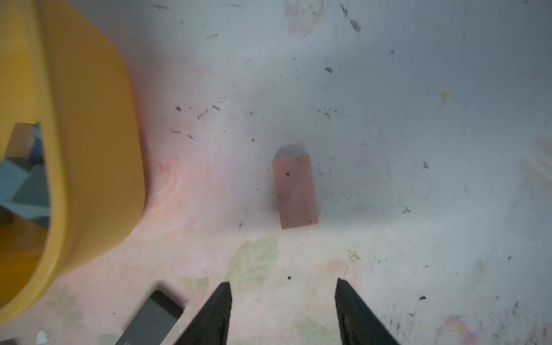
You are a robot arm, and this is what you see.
How should the jaws travel relative to themselves to get to the box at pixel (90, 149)? Answer: Move 8.6 centimeters to the left, 6.0 centimeters up and 2.0 centimeters forward.
The pink eraser: nearer than 8 centimeters to the end effector's fingertips? True or false? Answer: true
